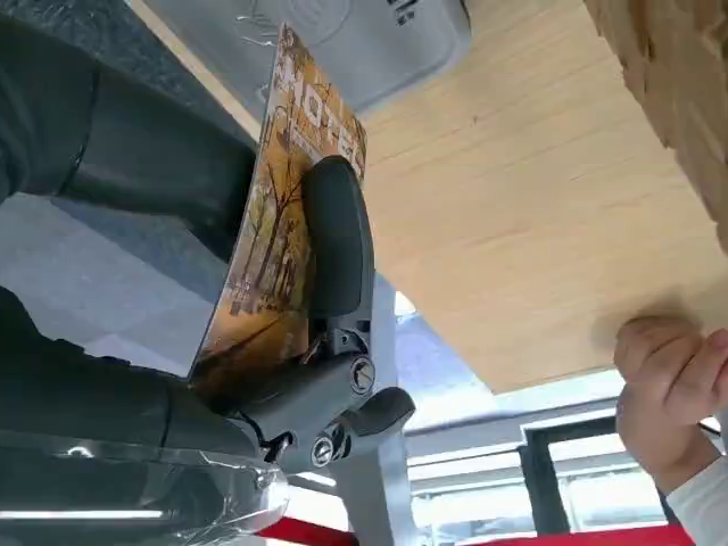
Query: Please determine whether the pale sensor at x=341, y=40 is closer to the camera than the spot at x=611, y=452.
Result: Yes
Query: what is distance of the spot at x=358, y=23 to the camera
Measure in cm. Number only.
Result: 18
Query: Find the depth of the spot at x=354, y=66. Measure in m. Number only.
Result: 0.20
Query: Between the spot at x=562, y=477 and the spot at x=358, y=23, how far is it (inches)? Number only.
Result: 141
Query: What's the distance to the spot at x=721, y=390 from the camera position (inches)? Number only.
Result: 16
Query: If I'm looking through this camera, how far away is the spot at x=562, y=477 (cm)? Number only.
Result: 322
